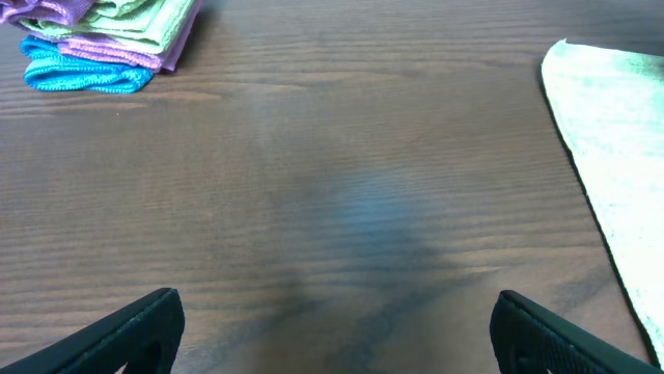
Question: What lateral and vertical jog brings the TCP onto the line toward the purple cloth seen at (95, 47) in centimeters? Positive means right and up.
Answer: (-18.4, 5.7)

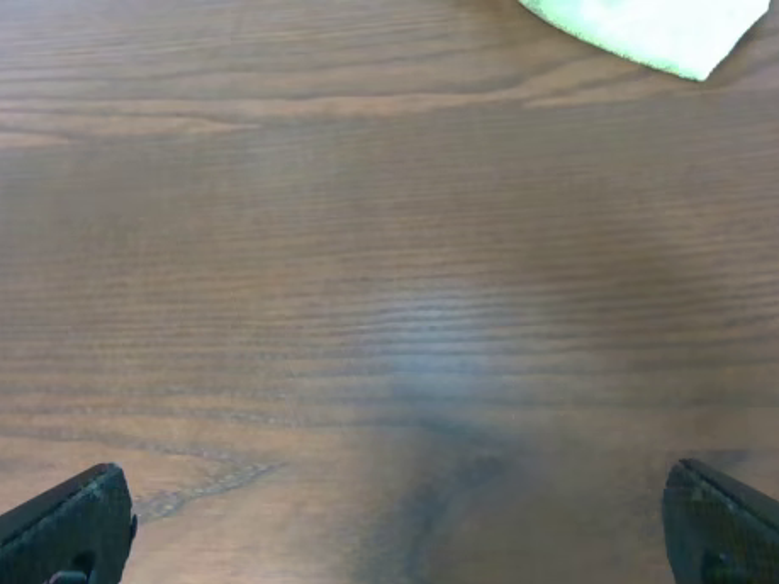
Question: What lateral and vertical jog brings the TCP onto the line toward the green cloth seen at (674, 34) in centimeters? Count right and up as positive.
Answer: (14.9, 8.1)

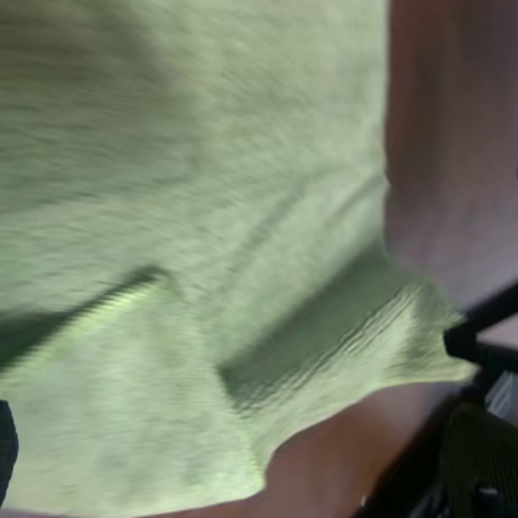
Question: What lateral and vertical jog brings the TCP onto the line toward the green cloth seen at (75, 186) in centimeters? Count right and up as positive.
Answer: (-4.8, 2.7)

